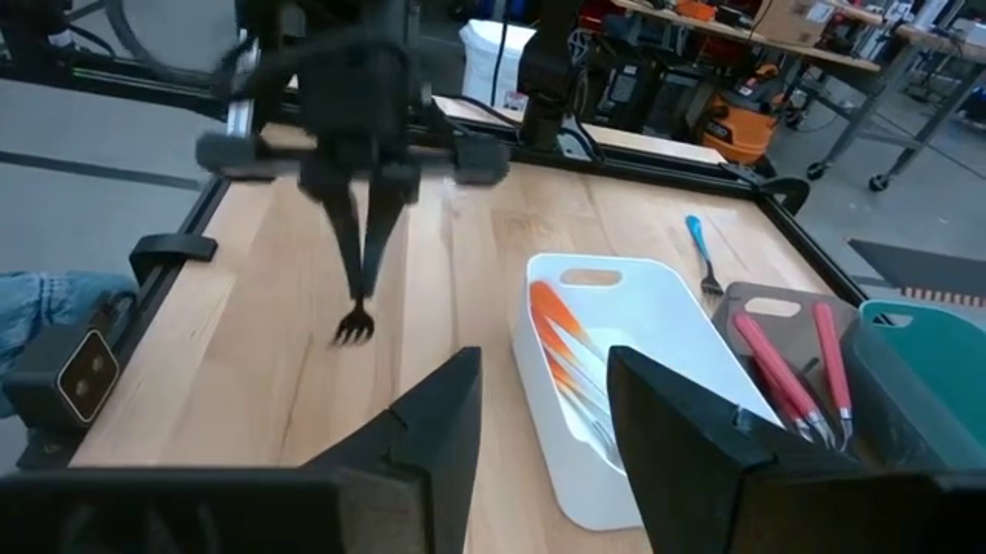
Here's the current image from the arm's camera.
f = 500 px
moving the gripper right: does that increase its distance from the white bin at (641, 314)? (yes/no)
No.
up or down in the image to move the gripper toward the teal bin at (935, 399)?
Down.
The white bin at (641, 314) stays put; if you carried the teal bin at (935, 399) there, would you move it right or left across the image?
Left.
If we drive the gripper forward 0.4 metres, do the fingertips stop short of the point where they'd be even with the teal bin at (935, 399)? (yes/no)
No.
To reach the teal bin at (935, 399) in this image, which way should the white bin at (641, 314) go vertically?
Down.
